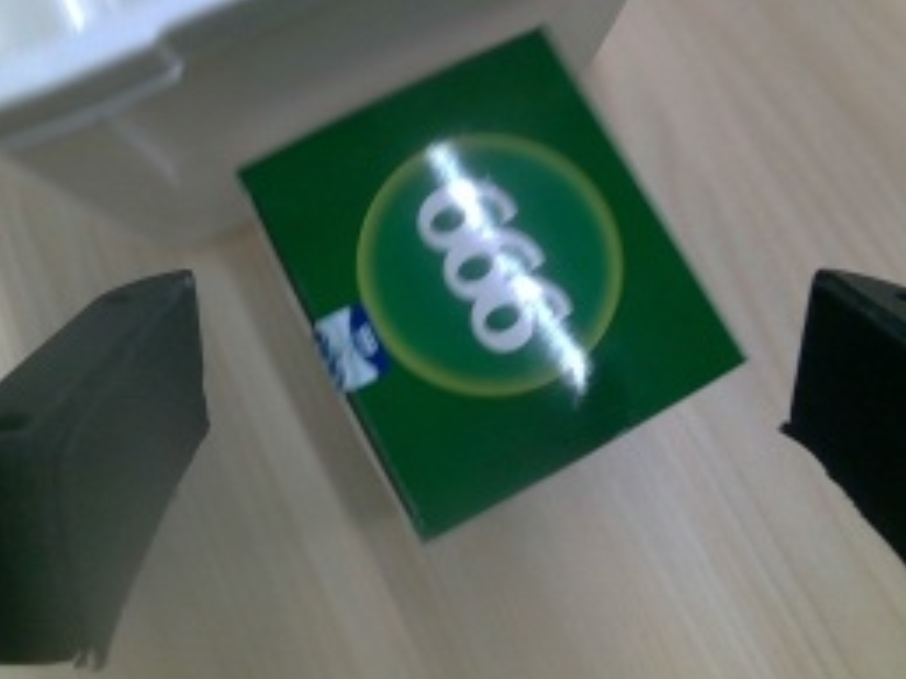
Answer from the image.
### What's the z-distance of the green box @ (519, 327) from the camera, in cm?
About 14.8 cm.

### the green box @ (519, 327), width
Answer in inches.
I'd estimate 2.8 in.

